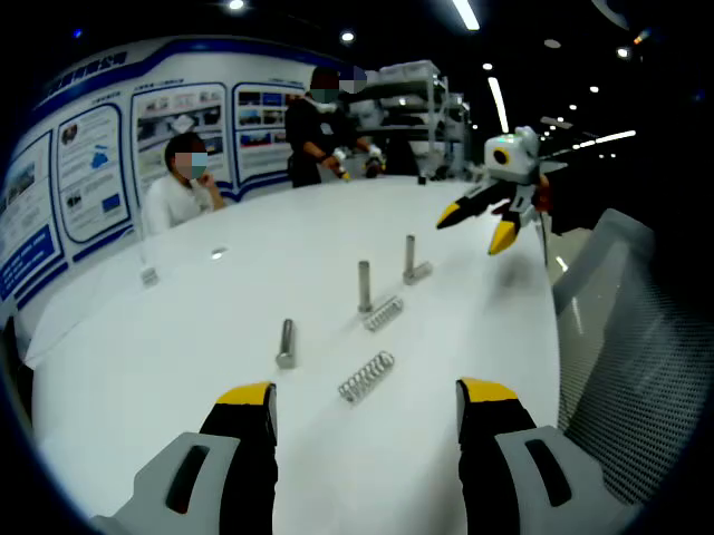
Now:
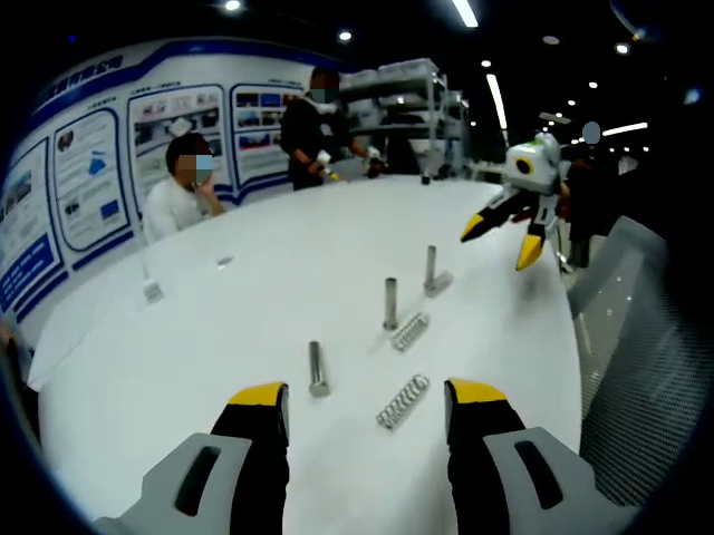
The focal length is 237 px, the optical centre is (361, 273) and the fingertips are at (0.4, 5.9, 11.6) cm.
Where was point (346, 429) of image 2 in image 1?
[311, 401]
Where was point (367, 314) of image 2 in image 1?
[344, 299]
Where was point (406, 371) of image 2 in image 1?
[373, 349]
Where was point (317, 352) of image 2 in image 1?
[290, 328]
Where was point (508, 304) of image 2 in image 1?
[486, 292]
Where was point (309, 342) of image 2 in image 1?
[284, 320]
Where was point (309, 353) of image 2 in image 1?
[282, 330]
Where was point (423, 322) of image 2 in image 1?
[397, 306]
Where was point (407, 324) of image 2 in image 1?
[381, 307]
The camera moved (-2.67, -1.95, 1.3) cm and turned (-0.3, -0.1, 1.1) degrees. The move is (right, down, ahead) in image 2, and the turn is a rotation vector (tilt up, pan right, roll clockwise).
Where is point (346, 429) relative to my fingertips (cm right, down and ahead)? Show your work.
Match in image 1: (311, 401)
Lens distortion: too large to triangulate
Depth by eye ≈ 15.0 cm
Right of the camera ≈ -1.1 cm
Down from the camera ≈ 11.7 cm
Offset = (right, down, depth) - fingertips = (-1.1, 11.7, 15.0) - (0.4, 5.9, 11.6) = (-1.5, 5.8, 3.4) cm
If I closed now, would that point be between the fingertips? no
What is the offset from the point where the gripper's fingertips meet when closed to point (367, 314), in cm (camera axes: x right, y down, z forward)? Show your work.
Match in image 1: (344, 299)
Lens distortion: small
With the camera's turn undone = (344, 299) rotated by (0.3, 0.1, -1.1) degrees = (345, 298)
Disparity in x = 345 - 367 = -22 px
Pixels from centre = 345 - 361 = -16 px
Depth = (focal length * move right - pixels from centre * move ahead) / disparity = (237 * (-2.67) - (-16) * 1.3) / (-22) = (-632.79 - (-20.8)) / (-22) = -611.99 / (-22) = 27.8 cm
Right of the camera = (x - centre x) * depth / focal length = (367 - 361) * 27.8 / 237 = 0.7 cm
Down from the camera = (y - centre y) * depth / focal length = (314 - 273) * 27.8 / 237 = 4.8 cm
Offset = (right, down, depth) - fingertips = (0.7, 4.8, 27.8) - (0.4, 5.9, 11.6) = (0.3, -1.1, 16.2) cm
If I closed now, would that point be between the fingertips? no
